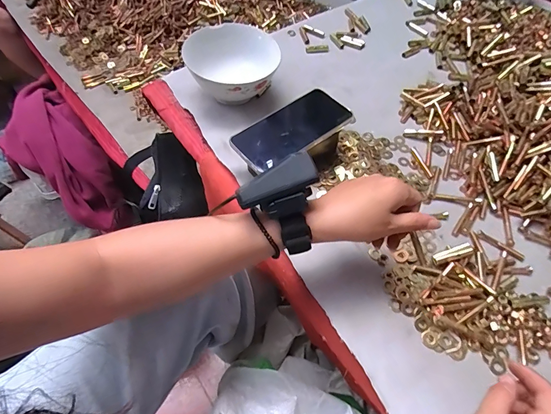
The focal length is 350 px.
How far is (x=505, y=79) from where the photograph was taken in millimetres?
561

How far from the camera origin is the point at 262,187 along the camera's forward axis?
28.2cm

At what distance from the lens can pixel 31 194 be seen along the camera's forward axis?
1.226 metres

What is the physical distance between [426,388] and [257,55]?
490 millimetres

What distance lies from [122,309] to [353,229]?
209 mm

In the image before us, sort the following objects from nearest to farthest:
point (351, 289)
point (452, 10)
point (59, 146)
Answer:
point (351, 289), point (452, 10), point (59, 146)

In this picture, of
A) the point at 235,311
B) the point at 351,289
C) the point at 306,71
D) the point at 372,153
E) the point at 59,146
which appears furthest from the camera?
the point at 59,146

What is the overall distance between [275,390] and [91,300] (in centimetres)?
30.2

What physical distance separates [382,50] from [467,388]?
57.1 centimetres

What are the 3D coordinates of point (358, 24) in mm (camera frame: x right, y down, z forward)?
(168, -372, 708)

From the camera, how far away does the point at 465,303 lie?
0.389 m

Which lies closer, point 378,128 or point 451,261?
point 451,261

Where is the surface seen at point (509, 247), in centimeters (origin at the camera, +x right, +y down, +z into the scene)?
(28.8, 5.0, 43.6)

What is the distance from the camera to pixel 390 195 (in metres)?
0.320

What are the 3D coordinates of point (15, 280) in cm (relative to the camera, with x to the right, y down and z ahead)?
(-16.7, 4.7, 22.2)

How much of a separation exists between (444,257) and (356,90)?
0.327m

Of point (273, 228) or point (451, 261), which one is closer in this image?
point (273, 228)

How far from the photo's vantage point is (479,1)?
71.3 cm

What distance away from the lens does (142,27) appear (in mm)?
1000

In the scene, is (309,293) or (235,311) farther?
(235,311)

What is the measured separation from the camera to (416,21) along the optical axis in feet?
2.397

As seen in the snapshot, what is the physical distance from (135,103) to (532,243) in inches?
33.30

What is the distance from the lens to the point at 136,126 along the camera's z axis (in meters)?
0.829
